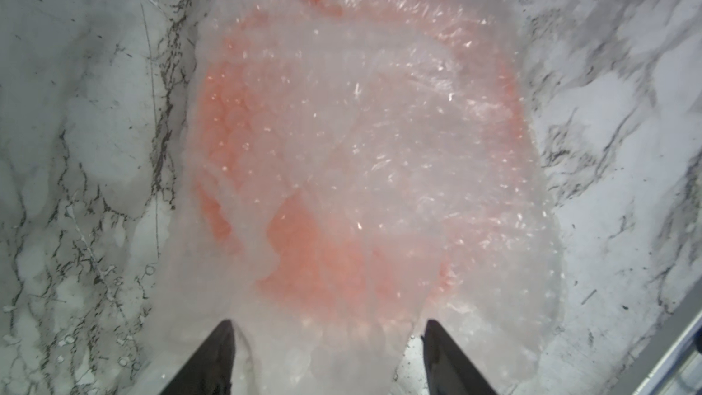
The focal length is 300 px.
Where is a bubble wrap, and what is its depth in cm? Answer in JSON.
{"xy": [311, 59], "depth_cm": 13.8}
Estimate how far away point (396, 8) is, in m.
0.137
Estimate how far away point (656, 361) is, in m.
0.190
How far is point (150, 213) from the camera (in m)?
0.158
